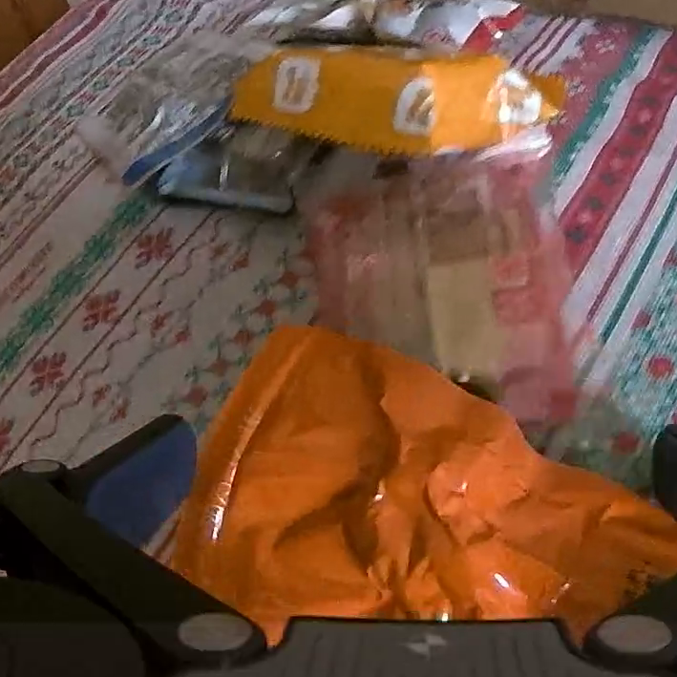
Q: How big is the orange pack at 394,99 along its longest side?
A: About 10.0 centimeters.
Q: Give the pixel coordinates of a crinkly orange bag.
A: 413,496
